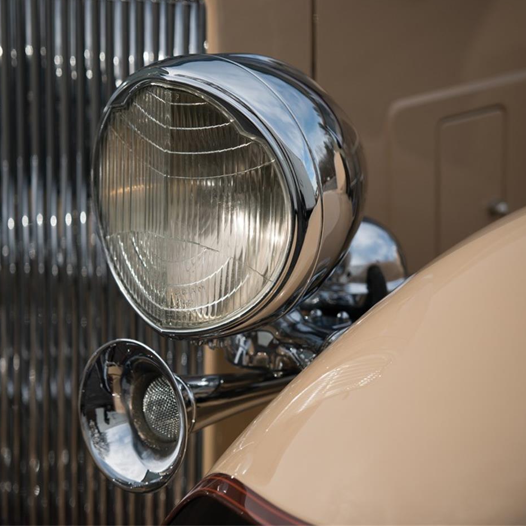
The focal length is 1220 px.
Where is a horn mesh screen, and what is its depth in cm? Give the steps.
Position in the image: (161, 410)
Edge pixels: (155, 379), (168, 441)
Size in the image = √((168 - 155)² + (441 - 379)²) = 63 px
Real size ≈ 6.4 cm
Depth = focal length · real size / size in the image = 1220 · 6.4 / 63 = 123.9 cm
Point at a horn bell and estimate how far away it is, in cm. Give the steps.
Position in the image: (134, 415)
Edge pixels: (117, 341), (150, 490)
Size in the image = √((150 - 117)² + (490 - 341)²) = 153 px
Real size ≈ 15.2 cm
Depth = focal length · real size / size in the image = 1220 · 15.2 / 153 = 121.2 cm
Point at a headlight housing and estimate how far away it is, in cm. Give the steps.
Position in the image: (222, 190)
Edge pixels: (188, 335), (255, 56)
Size in the image = √((255 - 188)² + (335 - 56)²) = 287 px
Real size ≈ 26.0 cm
Depth = focal length · real size / size in the image = 1220 · 26.0 / 287 = 110.5 cm
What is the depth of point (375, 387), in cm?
100.1
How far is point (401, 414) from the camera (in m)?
0.979
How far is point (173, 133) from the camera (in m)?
1.121
